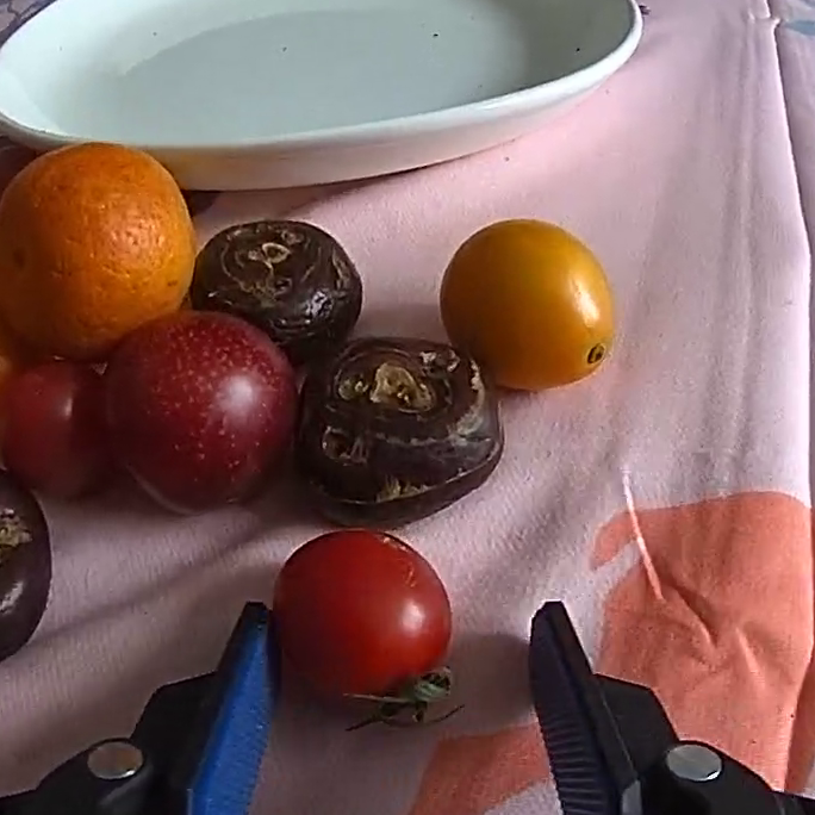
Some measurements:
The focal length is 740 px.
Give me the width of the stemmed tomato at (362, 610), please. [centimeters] 2.9 cm
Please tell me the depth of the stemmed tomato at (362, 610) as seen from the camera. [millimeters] The depth is 111 mm.
